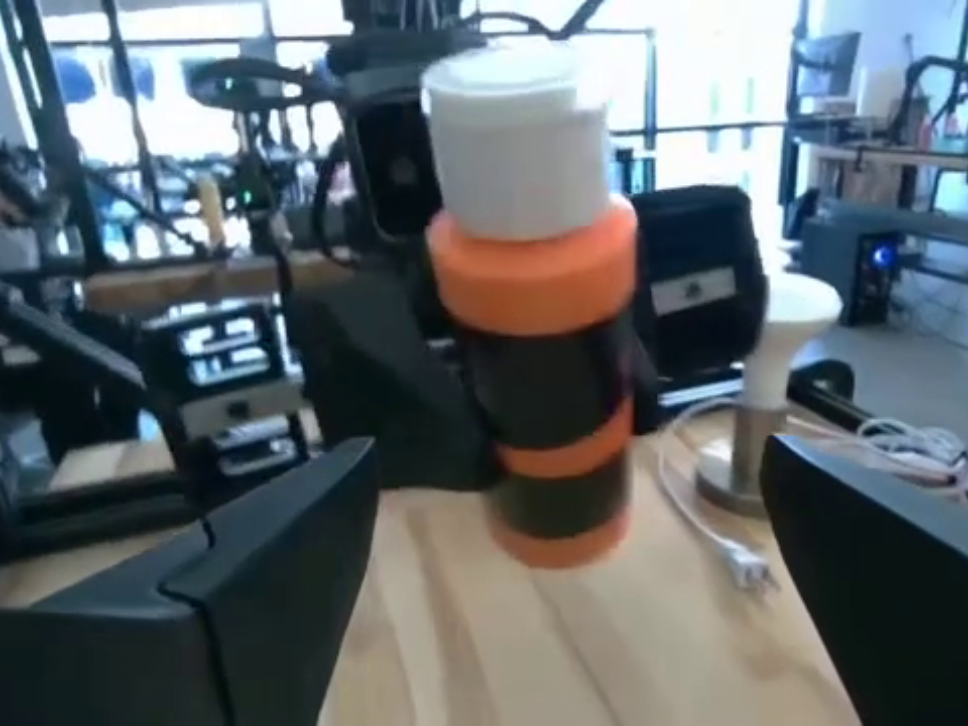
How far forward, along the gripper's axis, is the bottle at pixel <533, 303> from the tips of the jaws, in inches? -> 0.3
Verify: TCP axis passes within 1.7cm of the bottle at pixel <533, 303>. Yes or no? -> no
